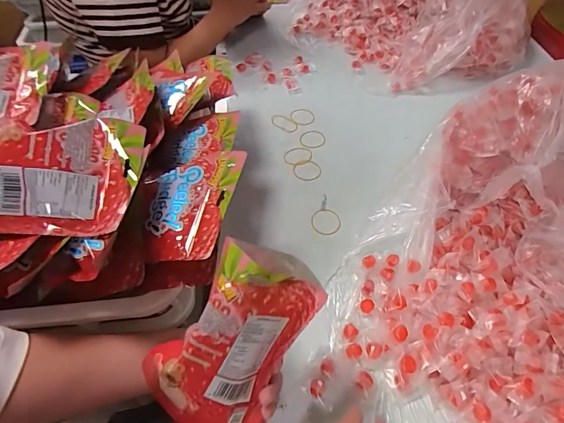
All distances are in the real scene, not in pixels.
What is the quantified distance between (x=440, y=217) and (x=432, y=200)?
0.204ft

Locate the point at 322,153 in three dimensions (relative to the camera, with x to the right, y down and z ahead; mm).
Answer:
(81, -110, 710)

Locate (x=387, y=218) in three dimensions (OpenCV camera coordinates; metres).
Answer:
(0.156, 0.011, 0.533)

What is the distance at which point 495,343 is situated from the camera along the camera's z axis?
0.398 metres

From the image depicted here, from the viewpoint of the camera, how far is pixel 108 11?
0.728 meters

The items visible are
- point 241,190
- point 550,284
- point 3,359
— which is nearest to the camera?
point 3,359

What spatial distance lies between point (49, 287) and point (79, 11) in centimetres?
54.2

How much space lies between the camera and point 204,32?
85.6 centimetres

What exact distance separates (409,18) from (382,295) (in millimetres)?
775

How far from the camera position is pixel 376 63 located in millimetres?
881

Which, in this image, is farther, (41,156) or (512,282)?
(512,282)

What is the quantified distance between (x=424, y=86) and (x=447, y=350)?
2.038 feet

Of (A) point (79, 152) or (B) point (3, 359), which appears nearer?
(B) point (3, 359)

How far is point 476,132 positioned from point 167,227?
442mm

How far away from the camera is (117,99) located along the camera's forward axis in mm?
567

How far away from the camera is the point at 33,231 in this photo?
0.417 meters

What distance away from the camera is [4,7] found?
1.821 meters

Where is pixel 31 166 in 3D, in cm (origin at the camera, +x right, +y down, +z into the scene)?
(-25.2, -4.5, 41.7)

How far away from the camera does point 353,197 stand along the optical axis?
62.4cm

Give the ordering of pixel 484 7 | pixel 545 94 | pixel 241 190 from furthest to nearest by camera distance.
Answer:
pixel 484 7 > pixel 241 190 > pixel 545 94

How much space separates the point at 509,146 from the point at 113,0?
0.716 m

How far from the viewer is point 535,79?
0.492 meters

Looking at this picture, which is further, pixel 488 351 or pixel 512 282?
pixel 512 282
